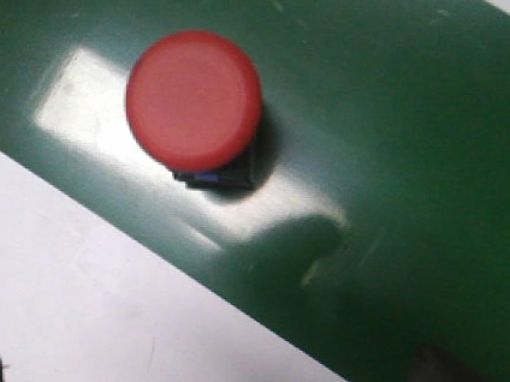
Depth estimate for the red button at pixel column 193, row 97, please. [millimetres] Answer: 160 mm
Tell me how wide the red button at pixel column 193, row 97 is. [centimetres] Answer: 3.7 cm
